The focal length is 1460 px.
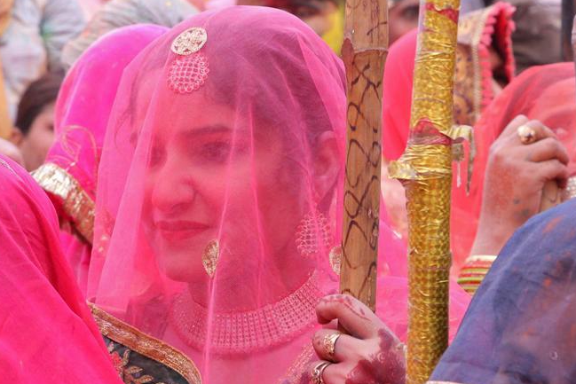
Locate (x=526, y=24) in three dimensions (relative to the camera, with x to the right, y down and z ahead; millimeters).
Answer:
(827, -581, 5103)

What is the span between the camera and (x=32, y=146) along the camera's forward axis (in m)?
4.81

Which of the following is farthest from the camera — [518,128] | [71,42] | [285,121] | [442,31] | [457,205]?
[71,42]

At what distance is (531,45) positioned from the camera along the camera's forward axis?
502cm

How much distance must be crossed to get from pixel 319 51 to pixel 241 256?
16.4 inches

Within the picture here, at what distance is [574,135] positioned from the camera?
3719 mm

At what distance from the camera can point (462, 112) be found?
172 inches

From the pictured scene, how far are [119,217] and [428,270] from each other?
80 centimetres

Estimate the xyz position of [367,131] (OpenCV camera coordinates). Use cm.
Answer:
(12, -9, 212)

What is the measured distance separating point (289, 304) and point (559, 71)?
158 centimetres

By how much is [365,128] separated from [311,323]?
50cm

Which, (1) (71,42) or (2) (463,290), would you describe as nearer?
(2) (463,290)

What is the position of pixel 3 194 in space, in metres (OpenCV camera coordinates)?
(-0.44, 0.00, 2.24)

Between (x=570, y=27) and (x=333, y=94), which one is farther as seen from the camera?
(x=570, y=27)

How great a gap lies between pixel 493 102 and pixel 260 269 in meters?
1.61

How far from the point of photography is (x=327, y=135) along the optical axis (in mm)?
2614

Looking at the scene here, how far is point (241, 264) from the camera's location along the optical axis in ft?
8.30

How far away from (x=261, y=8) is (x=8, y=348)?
86 centimetres

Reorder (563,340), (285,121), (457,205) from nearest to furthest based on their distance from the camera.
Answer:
1. (563,340)
2. (285,121)
3. (457,205)

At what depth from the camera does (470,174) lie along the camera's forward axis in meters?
3.68

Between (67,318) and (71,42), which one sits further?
(71,42)

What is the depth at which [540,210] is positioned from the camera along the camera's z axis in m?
3.19

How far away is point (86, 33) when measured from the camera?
183 inches
